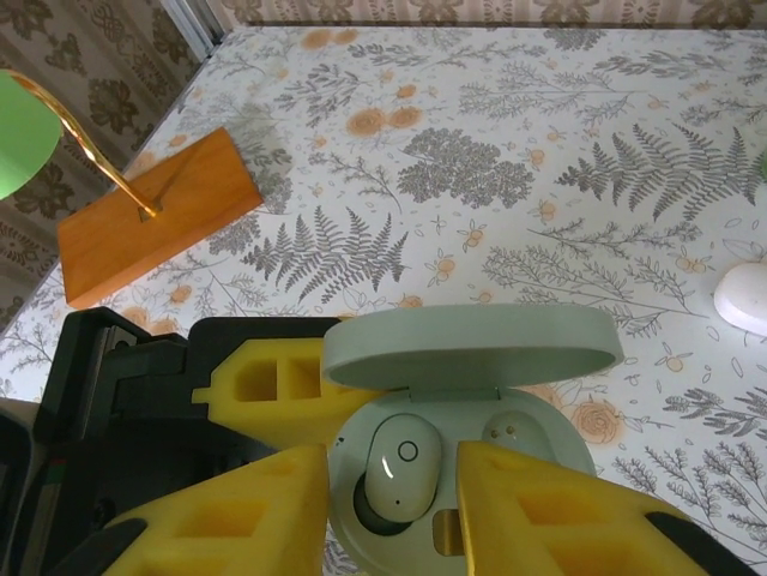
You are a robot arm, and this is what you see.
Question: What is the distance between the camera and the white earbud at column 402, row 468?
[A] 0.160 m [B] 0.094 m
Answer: B

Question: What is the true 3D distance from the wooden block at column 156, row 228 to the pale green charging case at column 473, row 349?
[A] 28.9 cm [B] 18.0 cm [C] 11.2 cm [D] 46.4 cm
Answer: D

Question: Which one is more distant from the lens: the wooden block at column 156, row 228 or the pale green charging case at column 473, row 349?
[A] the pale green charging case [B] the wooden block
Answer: B

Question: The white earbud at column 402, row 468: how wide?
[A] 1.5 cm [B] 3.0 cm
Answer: A

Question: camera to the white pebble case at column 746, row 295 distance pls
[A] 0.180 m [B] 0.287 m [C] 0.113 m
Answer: B

